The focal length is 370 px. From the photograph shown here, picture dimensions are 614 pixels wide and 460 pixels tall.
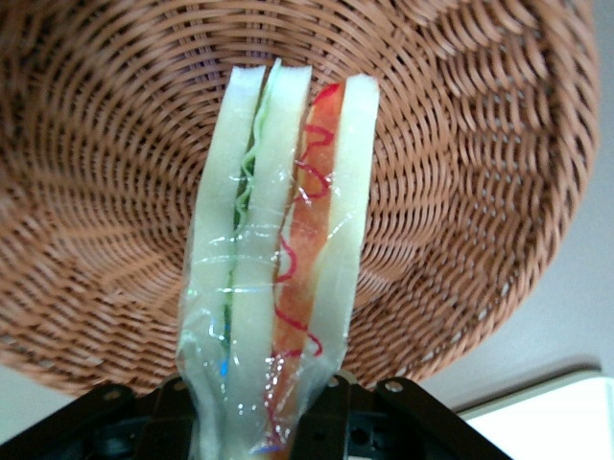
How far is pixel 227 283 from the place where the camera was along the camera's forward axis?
0.359ft

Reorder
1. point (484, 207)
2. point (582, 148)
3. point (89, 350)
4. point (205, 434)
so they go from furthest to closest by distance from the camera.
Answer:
point (89, 350), point (484, 207), point (582, 148), point (205, 434)

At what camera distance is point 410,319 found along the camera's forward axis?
23.3cm

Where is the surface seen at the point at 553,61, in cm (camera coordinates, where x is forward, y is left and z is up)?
(13.2, -8.7, 6.2)

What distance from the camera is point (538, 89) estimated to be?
0.469 ft

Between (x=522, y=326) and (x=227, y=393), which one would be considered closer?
(x=227, y=393)

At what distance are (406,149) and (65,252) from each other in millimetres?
191

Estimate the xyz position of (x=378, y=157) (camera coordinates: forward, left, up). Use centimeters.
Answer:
(18.4, -3.4, 3.8)

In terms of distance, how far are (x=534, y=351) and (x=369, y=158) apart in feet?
1.02

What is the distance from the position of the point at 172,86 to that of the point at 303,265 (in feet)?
0.34

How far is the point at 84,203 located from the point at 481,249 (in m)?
0.21

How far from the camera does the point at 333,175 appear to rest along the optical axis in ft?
0.38

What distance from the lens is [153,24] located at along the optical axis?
0.474ft

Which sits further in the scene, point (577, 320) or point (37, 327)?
point (577, 320)

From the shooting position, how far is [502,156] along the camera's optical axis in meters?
0.17

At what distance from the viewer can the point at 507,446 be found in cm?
44.5

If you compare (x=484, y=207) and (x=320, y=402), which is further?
(x=484, y=207)

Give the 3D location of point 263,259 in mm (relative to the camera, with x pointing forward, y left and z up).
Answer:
(110, 14, -7)

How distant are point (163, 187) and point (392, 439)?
15.0 centimetres

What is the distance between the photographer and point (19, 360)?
19.0 cm

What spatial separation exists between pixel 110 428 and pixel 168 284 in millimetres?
128

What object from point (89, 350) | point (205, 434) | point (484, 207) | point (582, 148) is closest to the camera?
point (205, 434)

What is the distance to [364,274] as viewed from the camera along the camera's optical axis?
23.1 centimetres
